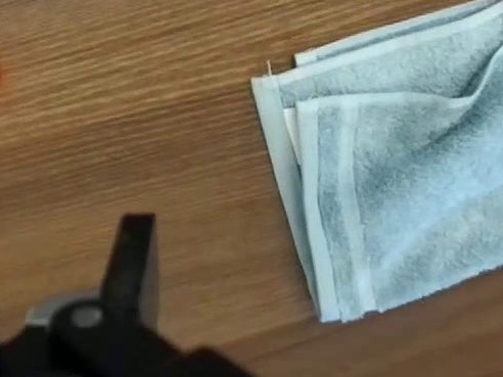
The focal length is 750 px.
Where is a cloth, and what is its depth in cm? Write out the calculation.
Position in the image: (404, 113)
Edge pixels: (385, 27), (459, 281)
Span in pixels = sqrt((459 - 385)^2 + (281 - 27)^2) = 265 px
True span: about 18.7 cm
Depth = focal length * true span / span in pixels = 750 * 18.7 / 265 = 52.9 cm
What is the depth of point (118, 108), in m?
0.481
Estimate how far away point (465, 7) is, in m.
0.490
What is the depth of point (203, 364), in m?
0.095
